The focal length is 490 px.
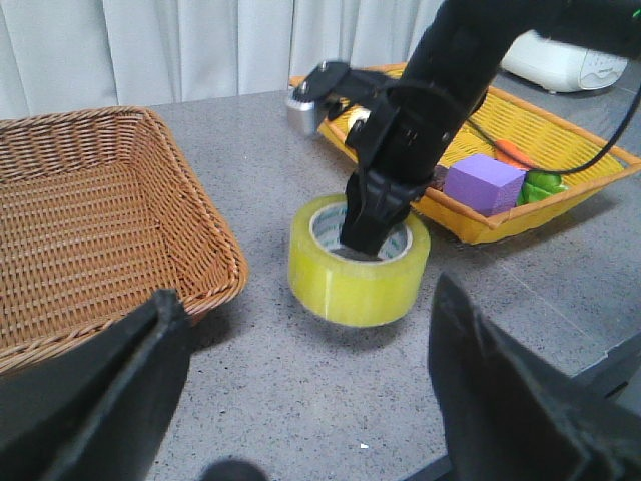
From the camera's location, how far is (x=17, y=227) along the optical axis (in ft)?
1.581

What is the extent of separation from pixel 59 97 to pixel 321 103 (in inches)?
19.21

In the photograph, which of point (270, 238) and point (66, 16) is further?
point (66, 16)

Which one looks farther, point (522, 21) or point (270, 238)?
point (270, 238)

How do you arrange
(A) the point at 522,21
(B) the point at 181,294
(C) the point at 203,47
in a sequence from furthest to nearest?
(C) the point at 203,47, (B) the point at 181,294, (A) the point at 522,21

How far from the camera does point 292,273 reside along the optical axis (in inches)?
15.00

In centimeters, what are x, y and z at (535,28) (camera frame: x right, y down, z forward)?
(12.2, -10.8, 28.2)

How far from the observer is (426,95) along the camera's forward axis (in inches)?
12.72

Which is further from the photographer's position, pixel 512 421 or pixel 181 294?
pixel 181 294

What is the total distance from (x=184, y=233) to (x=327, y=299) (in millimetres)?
165

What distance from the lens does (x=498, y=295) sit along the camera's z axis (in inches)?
18.83

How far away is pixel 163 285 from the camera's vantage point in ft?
1.419

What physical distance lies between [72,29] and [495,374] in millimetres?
712

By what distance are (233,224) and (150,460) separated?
17.54 inches

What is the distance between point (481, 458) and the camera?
0.288 ft

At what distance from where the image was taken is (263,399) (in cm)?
36.6

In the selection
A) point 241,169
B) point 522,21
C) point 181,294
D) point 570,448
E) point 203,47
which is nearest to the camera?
point 570,448

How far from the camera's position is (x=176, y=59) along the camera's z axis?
2.414 feet

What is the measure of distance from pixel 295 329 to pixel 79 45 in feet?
1.636

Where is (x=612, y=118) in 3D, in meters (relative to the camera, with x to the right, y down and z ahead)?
(0.510, -0.174, 0.868)

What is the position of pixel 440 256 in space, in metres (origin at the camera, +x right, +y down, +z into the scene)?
(0.125, 0.040, 0.518)

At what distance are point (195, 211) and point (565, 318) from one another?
1.168 ft

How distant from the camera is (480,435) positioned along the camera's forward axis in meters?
0.088
